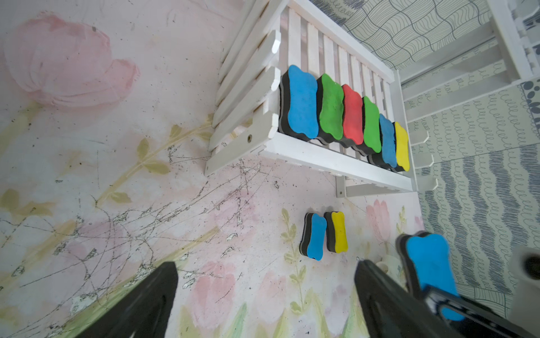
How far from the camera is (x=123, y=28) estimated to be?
0.834 ft

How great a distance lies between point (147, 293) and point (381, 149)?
10.81 inches

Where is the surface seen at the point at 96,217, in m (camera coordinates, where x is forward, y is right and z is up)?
(0.203, -0.182, -0.052)

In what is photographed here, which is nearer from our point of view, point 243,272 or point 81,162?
point 81,162

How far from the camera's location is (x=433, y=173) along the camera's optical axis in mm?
666

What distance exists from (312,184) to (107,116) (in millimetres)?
336

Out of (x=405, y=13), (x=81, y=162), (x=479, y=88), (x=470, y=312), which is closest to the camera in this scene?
(x=470, y=312)

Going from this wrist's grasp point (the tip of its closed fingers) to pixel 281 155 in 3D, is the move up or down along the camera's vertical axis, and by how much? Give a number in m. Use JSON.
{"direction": "up", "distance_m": 0.058}

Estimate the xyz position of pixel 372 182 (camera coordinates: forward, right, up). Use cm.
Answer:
(24.7, 13.9, -2.2)

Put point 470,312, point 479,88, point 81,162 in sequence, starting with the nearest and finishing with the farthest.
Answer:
1. point 470,312
2. point 81,162
3. point 479,88

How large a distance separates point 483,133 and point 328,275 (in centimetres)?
64.8

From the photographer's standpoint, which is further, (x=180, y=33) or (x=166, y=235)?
(x=180, y=33)

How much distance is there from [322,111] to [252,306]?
0.869 feet

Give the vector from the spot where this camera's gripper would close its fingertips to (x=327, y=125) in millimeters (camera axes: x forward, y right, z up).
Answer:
(103, 64, 89)

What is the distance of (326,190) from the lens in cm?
40.1

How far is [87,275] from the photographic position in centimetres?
19.1

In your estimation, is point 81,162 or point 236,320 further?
point 236,320

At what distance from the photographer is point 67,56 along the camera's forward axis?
0.711ft

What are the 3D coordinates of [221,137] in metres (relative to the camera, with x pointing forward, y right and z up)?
(0.241, -0.057, 0.032)

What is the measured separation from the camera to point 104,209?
20.8 centimetres

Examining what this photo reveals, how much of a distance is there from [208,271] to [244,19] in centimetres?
31.3

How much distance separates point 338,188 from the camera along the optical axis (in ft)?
1.36

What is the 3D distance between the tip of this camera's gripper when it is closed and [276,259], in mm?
231

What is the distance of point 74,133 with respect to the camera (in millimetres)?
207

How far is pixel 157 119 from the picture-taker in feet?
0.83

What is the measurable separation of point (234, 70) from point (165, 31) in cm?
14.1

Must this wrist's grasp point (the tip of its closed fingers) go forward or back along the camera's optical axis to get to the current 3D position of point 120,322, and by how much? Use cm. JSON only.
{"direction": "back", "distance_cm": 3.4}
